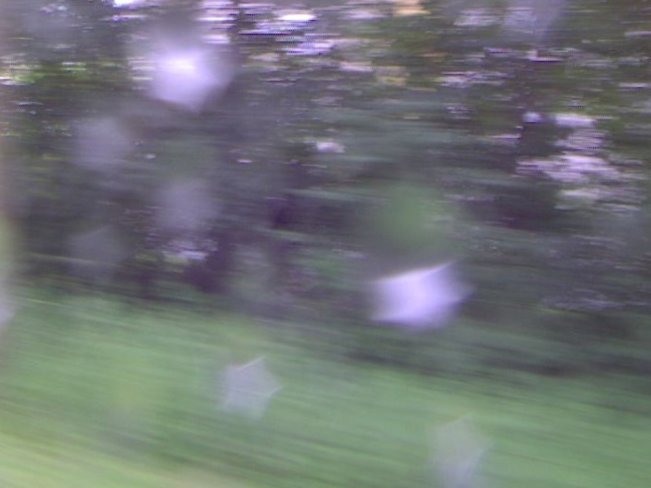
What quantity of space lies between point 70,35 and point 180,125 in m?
1.68

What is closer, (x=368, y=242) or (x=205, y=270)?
(x=368, y=242)

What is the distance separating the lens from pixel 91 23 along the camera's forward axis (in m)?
12.3

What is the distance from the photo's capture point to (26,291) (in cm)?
1196

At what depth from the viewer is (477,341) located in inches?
366

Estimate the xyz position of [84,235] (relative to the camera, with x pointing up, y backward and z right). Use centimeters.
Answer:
(9, -1227, -303)

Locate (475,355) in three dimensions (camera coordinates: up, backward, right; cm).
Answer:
(-100, -935, 139)

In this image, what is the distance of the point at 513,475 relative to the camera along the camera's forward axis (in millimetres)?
6298

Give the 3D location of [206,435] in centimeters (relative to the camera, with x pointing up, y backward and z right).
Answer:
(-120, -637, -78)

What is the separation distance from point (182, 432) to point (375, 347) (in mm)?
3396

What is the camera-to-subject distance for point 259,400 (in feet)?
21.4

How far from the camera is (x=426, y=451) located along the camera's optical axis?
583 centimetres

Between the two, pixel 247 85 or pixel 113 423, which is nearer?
pixel 113 423

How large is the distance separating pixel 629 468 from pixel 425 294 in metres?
3.71

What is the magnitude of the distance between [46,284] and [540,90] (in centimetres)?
792

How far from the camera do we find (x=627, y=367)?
1017 cm

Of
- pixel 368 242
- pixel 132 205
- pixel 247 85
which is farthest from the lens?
pixel 132 205

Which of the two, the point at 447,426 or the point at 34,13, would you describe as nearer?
the point at 447,426

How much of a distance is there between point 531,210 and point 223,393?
948cm

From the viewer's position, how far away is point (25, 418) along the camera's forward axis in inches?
269

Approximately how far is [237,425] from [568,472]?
2.21m

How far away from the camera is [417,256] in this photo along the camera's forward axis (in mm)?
9714

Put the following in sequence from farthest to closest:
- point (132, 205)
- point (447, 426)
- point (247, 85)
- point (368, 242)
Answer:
1. point (132, 205)
2. point (247, 85)
3. point (368, 242)
4. point (447, 426)
